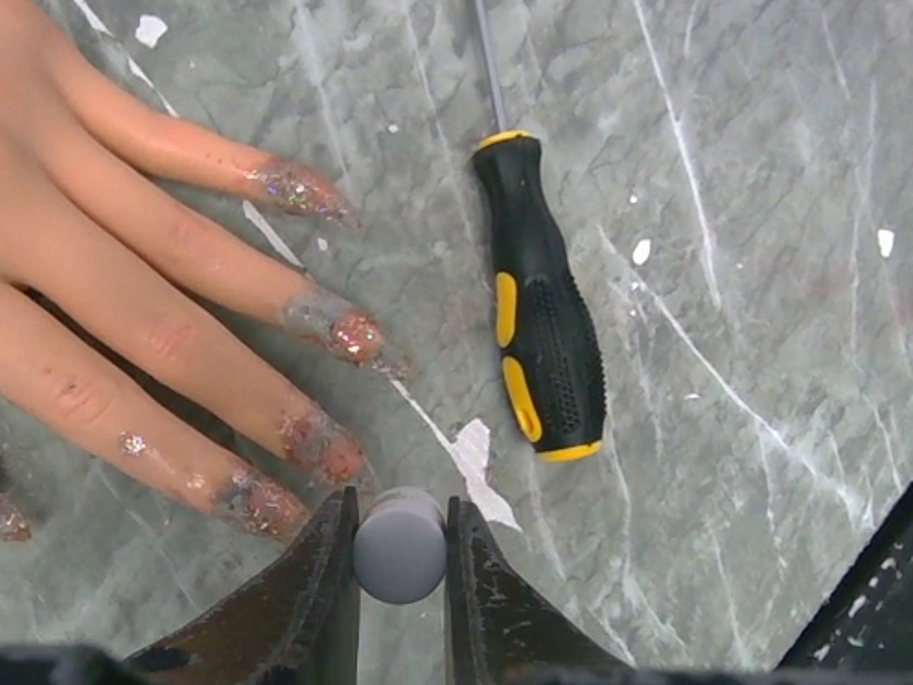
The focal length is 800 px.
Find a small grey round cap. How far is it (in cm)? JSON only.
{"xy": [398, 544], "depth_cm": 12.5}
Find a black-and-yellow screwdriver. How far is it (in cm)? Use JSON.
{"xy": [551, 359], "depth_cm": 19.7}
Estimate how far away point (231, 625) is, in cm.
8.5
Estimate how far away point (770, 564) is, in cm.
25.7
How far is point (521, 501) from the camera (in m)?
0.220
